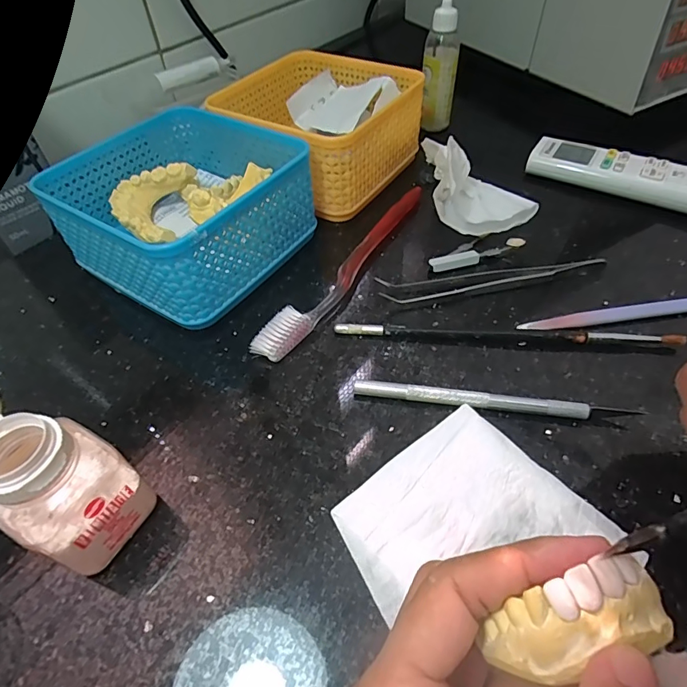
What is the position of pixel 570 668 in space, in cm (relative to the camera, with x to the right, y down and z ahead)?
(5.6, 8.1, 11.1)

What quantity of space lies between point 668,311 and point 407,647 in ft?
0.80

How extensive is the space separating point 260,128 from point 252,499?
0.24m

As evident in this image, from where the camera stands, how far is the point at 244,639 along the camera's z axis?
0.553ft

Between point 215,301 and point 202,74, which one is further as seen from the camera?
point 202,74

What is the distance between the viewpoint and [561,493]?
0.639ft

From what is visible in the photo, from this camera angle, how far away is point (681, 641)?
16.2 centimetres

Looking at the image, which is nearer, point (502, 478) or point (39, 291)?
point (502, 478)

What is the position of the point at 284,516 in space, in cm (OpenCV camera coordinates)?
(-2.6, 7.6, 19.7)

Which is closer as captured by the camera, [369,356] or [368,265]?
[369,356]

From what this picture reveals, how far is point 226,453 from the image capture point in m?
0.22

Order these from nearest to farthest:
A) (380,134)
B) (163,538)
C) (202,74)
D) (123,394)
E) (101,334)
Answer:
1. (163,538)
2. (123,394)
3. (101,334)
4. (380,134)
5. (202,74)

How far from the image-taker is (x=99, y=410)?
0.774ft

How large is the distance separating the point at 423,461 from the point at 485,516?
0.111ft

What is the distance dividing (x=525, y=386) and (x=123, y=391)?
0.22 metres

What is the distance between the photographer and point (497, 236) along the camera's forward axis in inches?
12.01

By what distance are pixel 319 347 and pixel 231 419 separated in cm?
6.4

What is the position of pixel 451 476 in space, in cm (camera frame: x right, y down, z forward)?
(4.8, 5.9, 19.9)

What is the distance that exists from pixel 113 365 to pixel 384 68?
30.4 centimetres

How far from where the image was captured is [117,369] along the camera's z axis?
254mm

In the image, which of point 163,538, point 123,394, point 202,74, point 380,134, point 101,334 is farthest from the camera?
point 202,74

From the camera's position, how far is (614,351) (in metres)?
0.25

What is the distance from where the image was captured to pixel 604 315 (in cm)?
26.0
